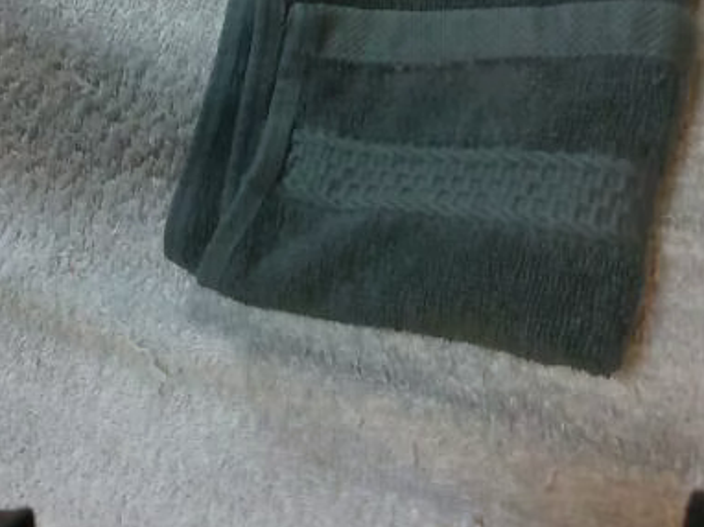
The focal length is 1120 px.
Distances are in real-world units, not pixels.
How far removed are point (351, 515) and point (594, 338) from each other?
0.085 metres

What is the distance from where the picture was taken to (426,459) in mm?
313

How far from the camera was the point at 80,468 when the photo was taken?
0.338m

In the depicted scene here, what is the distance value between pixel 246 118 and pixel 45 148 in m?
0.079

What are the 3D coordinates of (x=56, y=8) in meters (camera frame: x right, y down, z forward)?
(-0.096, -0.083, 0.359)

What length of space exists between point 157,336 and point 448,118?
11.1cm

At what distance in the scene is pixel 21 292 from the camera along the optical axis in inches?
13.83

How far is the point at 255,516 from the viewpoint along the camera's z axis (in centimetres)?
32.1

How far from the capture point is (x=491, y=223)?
290mm

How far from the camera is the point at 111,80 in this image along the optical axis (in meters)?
0.348

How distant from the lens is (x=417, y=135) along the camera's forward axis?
0.998 feet

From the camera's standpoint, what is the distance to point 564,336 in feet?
0.940

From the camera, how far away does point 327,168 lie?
30.7cm

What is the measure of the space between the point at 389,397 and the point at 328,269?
43 mm

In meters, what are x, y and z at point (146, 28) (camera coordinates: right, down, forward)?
(-0.065, -0.074, 0.349)

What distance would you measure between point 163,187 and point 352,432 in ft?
0.307

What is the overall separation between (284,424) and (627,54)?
0.139 meters

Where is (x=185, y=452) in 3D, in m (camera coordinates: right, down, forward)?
(-0.049, 0.056, 0.330)
